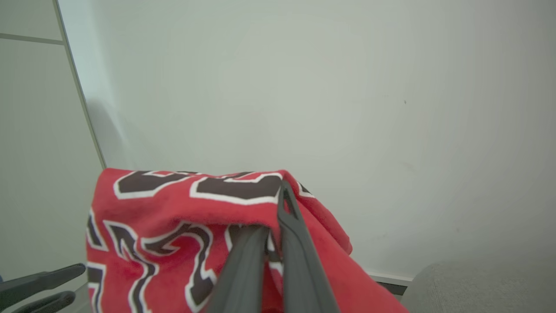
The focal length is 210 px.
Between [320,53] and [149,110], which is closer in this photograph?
[320,53]

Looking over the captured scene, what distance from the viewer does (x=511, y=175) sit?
0.44 meters

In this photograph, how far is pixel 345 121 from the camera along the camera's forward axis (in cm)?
55.3

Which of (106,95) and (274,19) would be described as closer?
(274,19)

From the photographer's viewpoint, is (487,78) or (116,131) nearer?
(487,78)

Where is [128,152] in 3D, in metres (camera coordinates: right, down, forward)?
(-0.625, -0.088, 0.888)

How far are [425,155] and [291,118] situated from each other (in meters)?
0.35

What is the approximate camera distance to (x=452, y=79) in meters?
0.43

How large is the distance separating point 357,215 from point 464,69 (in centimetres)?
42.6

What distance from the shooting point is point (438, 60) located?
0.43 m

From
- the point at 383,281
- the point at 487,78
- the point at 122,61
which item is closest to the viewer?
the point at 487,78

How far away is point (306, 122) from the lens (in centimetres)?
59.7

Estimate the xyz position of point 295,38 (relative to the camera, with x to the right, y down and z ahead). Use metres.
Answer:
(0.049, -0.349, 0.541)

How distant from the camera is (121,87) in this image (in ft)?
2.52

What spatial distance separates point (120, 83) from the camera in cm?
76.4

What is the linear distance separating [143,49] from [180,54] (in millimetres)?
163

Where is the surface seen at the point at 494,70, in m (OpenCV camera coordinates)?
(0.440, -0.208, 0.400)

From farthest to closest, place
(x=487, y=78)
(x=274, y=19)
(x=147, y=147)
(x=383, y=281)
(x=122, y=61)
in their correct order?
(x=147, y=147) → (x=122, y=61) → (x=383, y=281) → (x=274, y=19) → (x=487, y=78)

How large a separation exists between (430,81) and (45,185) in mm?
947

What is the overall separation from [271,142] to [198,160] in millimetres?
326

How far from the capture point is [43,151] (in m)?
0.48

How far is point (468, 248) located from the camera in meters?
0.53

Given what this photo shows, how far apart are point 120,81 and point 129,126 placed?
163 millimetres
